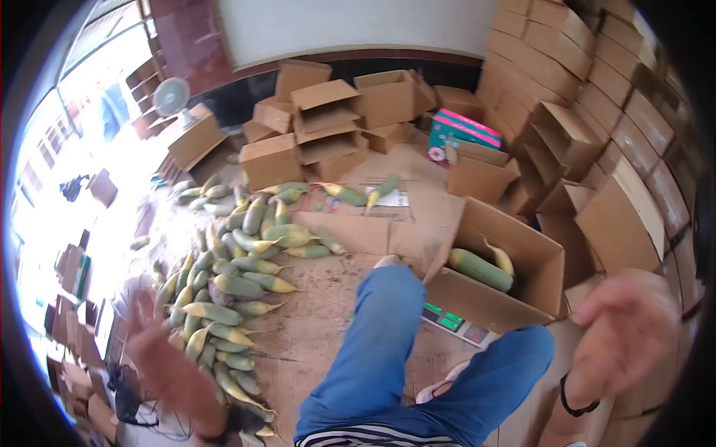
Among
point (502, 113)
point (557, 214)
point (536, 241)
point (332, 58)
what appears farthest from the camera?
point (332, 58)

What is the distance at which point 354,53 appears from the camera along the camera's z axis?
1051mm

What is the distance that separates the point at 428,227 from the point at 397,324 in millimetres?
699

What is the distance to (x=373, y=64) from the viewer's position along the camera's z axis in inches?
43.59

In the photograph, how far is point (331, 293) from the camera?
820 millimetres

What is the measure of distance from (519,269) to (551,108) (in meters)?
0.740

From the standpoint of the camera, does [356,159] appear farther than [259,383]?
Yes

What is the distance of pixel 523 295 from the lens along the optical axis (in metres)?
0.583

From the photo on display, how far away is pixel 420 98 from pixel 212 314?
138.9 cm

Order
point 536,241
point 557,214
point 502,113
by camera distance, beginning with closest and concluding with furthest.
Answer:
1. point 536,241
2. point 557,214
3. point 502,113

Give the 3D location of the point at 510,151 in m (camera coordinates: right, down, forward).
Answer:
(0.728, -0.366, 0.906)

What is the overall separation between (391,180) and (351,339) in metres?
0.823

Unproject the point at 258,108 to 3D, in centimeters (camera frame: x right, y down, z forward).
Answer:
(-54.9, -63.3, 102.8)

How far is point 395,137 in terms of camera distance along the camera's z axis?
3.864 feet

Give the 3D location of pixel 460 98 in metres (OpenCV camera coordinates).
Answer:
(0.592, -0.762, 1.122)

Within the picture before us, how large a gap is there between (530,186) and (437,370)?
896 millimetres

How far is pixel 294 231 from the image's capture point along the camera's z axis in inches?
31.87

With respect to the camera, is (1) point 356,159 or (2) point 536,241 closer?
(2) point 536,241

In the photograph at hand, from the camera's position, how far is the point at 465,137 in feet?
3.084

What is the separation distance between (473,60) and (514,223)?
47.03 inches

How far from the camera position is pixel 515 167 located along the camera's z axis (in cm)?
87.7

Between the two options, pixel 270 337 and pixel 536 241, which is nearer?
pixel 536 241

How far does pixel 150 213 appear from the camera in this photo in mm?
1014
